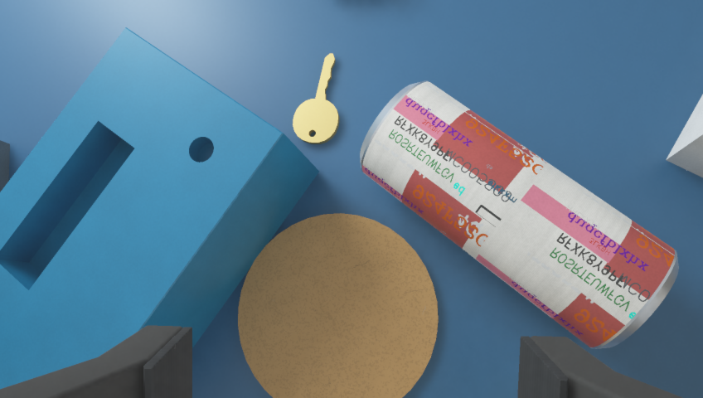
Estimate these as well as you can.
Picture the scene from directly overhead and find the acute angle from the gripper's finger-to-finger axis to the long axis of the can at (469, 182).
about 38 degrees

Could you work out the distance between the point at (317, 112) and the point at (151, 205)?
about 104 millimetres

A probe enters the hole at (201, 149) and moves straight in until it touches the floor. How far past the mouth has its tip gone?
about 9 millimetres

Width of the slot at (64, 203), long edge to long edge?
about 24 millimetres

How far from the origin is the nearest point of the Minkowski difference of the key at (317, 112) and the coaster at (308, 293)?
about 40 millimetres

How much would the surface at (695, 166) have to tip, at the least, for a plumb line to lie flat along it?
about 0 degrees

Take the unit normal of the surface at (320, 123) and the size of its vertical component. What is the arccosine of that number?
about 0 degrees

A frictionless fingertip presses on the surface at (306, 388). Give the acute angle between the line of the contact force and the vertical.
about 0 degrees

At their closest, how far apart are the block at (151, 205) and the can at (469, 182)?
about 27 millimetres

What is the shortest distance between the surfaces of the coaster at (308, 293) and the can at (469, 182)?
about 18 millimetres

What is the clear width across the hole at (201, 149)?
about 11 millimetres

